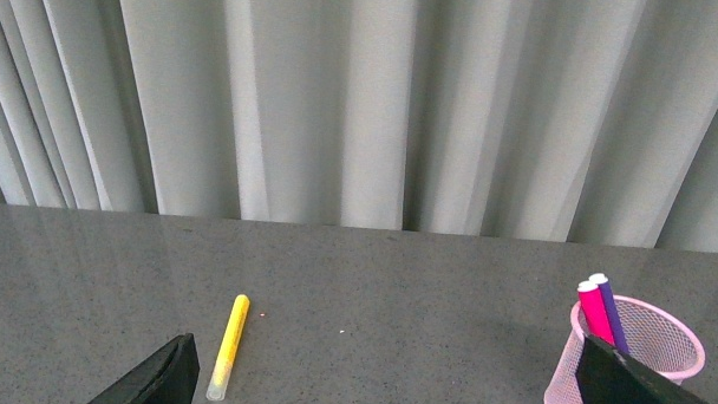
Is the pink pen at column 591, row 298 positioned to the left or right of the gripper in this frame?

Right!

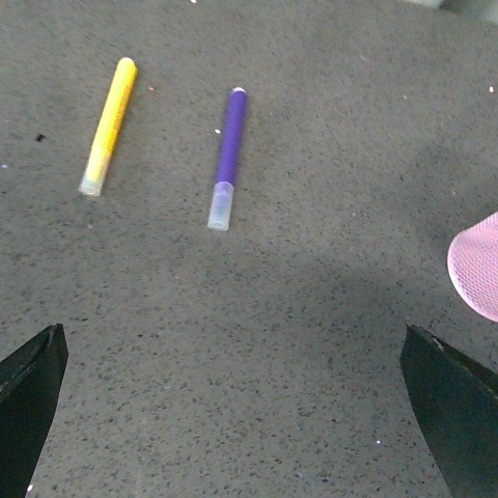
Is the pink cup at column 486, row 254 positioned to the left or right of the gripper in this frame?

Right!

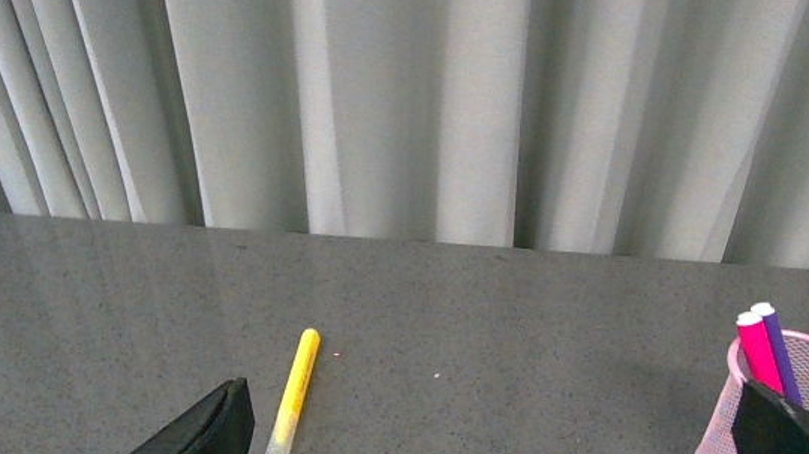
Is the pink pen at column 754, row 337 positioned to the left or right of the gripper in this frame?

Right!

